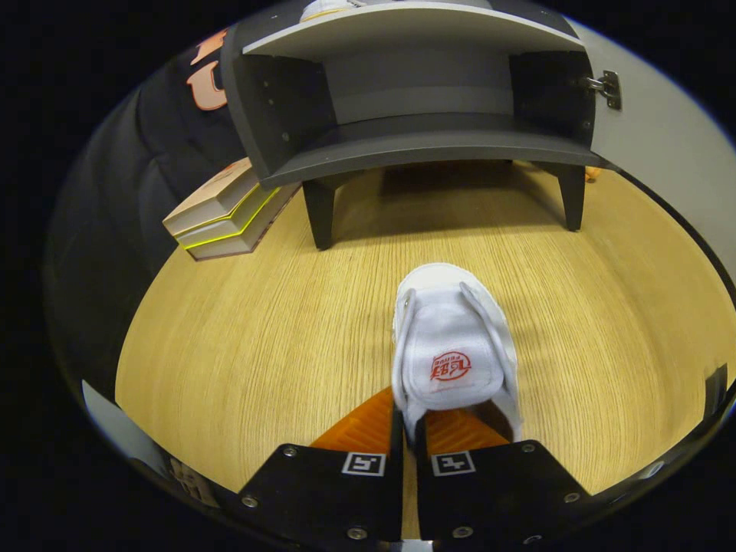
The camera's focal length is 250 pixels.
Prompt: Looking at this photo, what's the depth of the point at (456, 249), in millimetres? Roughly is fine.
Response: 264 millimetres.

Prompt: Do you have the wooden desk in sight?
Response: Yes.

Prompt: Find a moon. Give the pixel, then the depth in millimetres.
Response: Not in the image.

